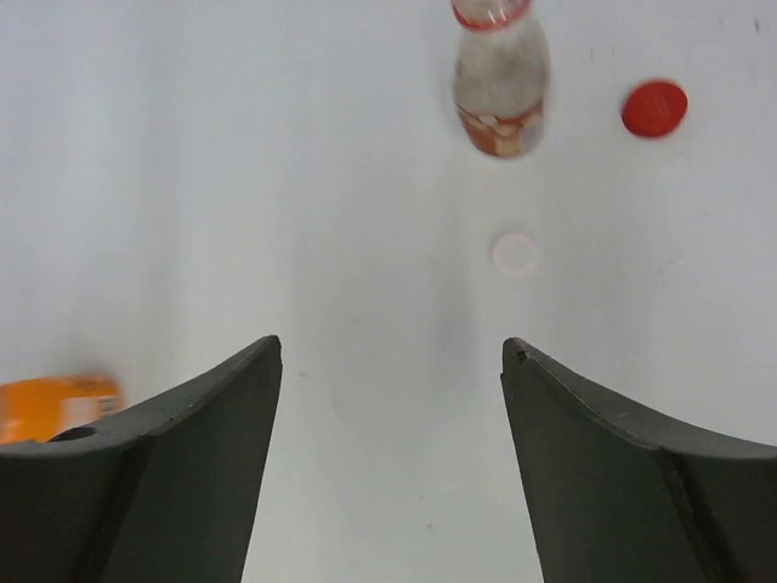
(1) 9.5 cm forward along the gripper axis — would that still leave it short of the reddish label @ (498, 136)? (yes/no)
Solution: yes
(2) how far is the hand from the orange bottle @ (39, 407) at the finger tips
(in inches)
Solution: 12.9 in
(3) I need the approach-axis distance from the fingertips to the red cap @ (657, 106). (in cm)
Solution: 22.4 cm
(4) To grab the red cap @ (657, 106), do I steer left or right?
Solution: right
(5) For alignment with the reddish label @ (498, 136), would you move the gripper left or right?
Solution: right
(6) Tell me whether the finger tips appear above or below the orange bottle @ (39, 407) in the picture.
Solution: above
